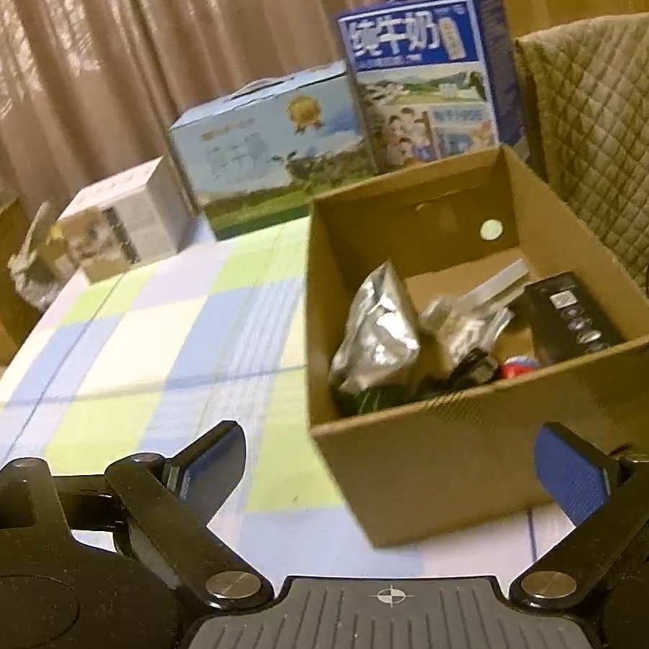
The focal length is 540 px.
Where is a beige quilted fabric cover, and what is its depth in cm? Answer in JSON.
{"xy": [641, 103], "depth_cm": 74.5}
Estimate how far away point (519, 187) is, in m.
0.525
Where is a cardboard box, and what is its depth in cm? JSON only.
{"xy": [445, 463], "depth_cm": 30.0}
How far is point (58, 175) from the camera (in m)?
1.687
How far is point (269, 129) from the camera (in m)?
0.726
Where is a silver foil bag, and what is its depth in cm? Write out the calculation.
Position in the image: (377, 353)
Opposite edges: (346, 320), (420, 346)
Span in the image = sqrt((420 - 346)**2 + (346 - 320)**2) = 78 px
Physical span ~ 6.7 cm
Depth = focal length * physical span / span in the image = 540 * 6.7 / 78 = 46.4 cm
